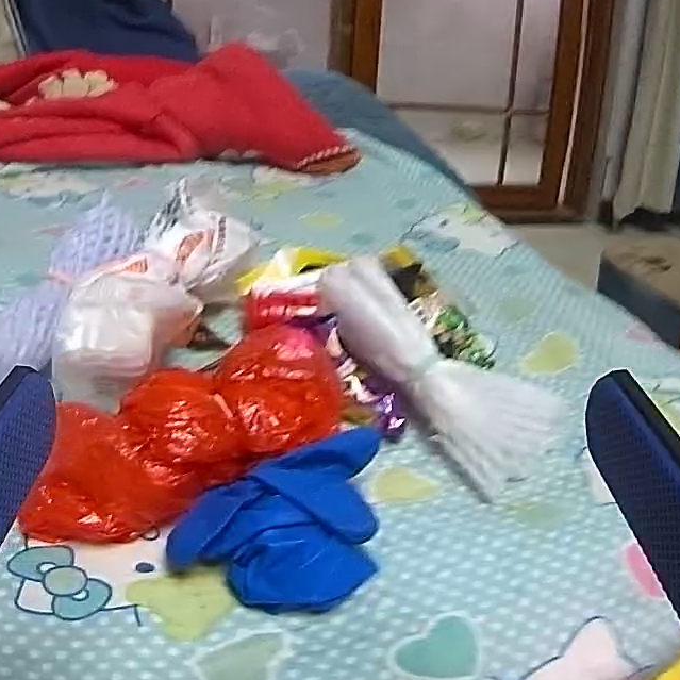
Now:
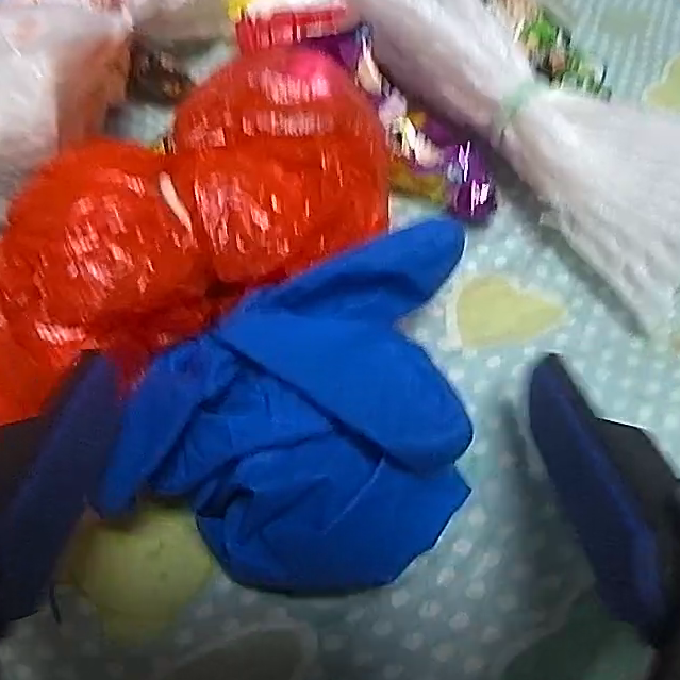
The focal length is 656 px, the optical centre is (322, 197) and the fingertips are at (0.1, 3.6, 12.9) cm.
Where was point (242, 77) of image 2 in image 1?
[261, 343]
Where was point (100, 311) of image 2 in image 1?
[185, 458]
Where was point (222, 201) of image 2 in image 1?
[253, 410]
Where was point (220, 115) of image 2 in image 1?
[252, 365]
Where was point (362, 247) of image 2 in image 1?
[325, 440]
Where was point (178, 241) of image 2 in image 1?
[227, 427]
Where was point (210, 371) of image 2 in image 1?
[246, 491]
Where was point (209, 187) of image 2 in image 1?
[246, 402]
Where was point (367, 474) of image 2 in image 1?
[325, 542]
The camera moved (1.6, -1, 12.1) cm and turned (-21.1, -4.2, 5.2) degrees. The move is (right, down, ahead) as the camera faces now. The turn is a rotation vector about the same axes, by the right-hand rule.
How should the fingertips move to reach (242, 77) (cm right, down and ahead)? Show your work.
In image 1: (261, 343)
Lens distortion: small
Corrected for the turn = (261, 343) rotated by (21.1, 4.2, -5.2) degrees = (313, 101)
Parallax in x = 313 - 242 = 71 px
Pixels from centre = 313 - 322 = -9 px
Depth = (focal length × move right - pixels from centre × move ahead) / parallax = (656 × 1.6 - (-9) × 12.1) / 71 = (1049.6 - (-108.9)) / 71 = 1158.5 / 71 = 16.3 cm
Right of the camera = (x - centre x) × depth / focal length = (242 - 322) × 16.3 / 656 = -2.0 cm
Down from the camera = (y - centre y) × depth / focal length = (77 - 197) × 16.3 / 656 = -3.0 cm
From the fingertips = (right, down, depth) - fingertips = (-2.0, -3.0, 16.3) - (0.1, 3.6, 12.9) = (-2.1, -6.6, 3.4) cm
Between the fingers? no
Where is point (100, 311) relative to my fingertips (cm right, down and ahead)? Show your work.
In image 1: (185, 458)
Lens distortion: significant, but it mostly cancels in the depth
Corrected for the turn = (185, 458) rotated by (21.1, 4.2, -5.2) degrees = (255, 211)
Parallax in x = 255 - 100 = 155 px
Pixels from centre = 255 - 322 = -67 px
Depth = (focal length × move right - pixels from centre × move ahead) / parallax = (656 × 1.6 - (-67) × 12.1) / 155 = (1049.6 - (-810.7)) / 155 = 1860.3 / 155 = 12.0 cm
Right of the camera ≈ -4.3 cm
Down from the camera ≈ 2.2 cm
From the fingertips = (right, down, depth) - fingertips = (-4.3, 2.2, 12.0) - (0.1, 3.6, 12.9) = (-4.4, -1.4, -0.9) cm
Between the fingers? maybe
